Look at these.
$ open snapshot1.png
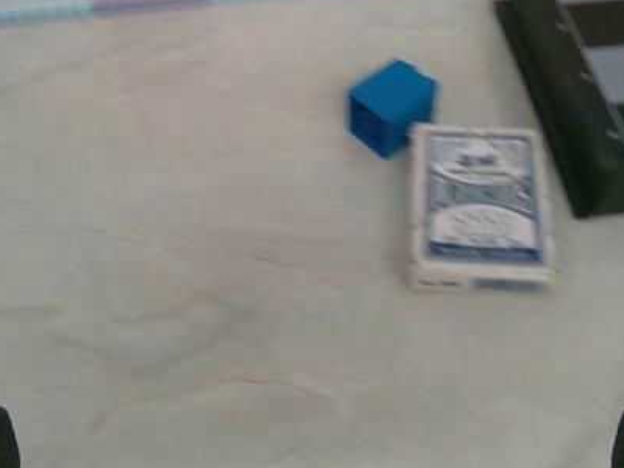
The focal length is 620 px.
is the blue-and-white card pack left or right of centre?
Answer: right
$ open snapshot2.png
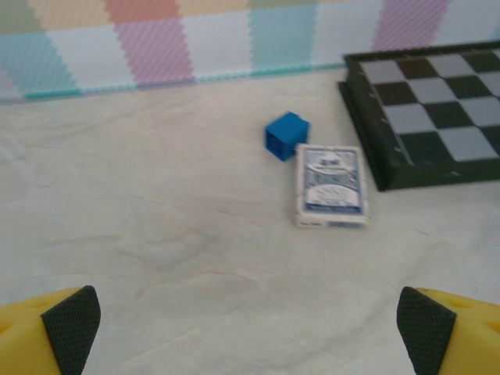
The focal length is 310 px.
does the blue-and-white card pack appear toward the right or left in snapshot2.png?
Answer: right
